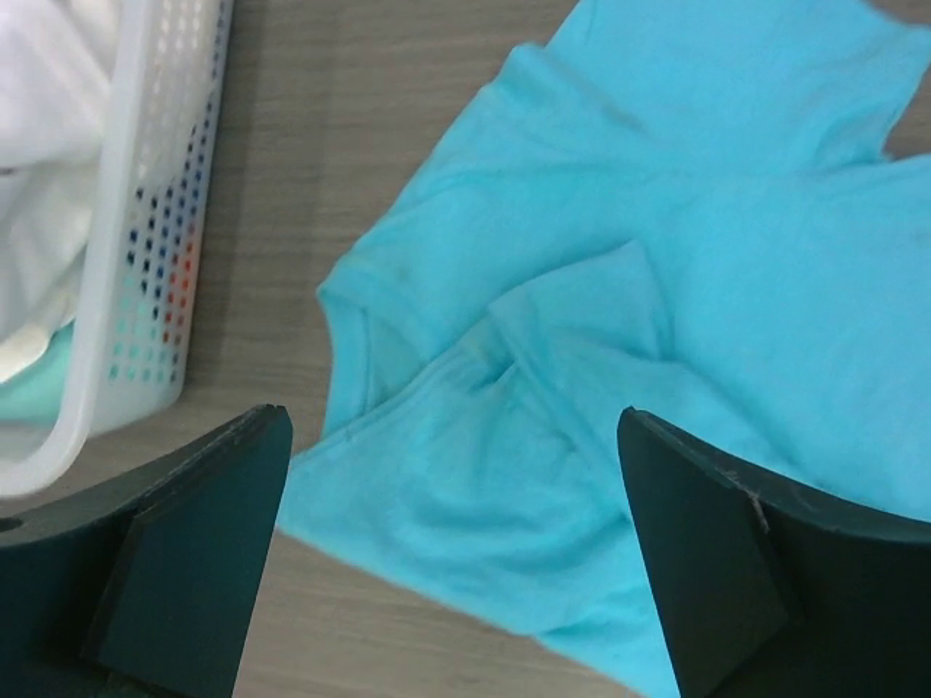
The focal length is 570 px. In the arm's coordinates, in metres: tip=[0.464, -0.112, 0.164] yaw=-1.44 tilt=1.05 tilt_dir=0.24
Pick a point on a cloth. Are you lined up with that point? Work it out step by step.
Cloth: pixel (664, 221)
Spot straight below the gripper: (513, 434)
Error right in the image ≈ 0.078 m
Error up in the image ≈ 0.105 m
Image right, in the arm's axes = (cos(yaw), sin(yaw)) = (cos(-1.44), sin(-1.44)) = (0.130, -0.991)
Image up, in the arm's axes = (-sin(yaw), cos(yaw)) = (0.991, 0.130)
Move = error right · image right + error up · image up = 0.078 · (0.130, -0.991) + 0.105 · (0.991, 0.130) = (0.114, -0.064) m
Target = tip + move = (0.464, -0.112) + (0.114, -0.064) = (0.578, -0.176) m
Distance to move = √(0.114² + (-0.064)²) = 0.131 m
Lined up (within 0.02 m)? 0.131 ≥ 0.02, so no
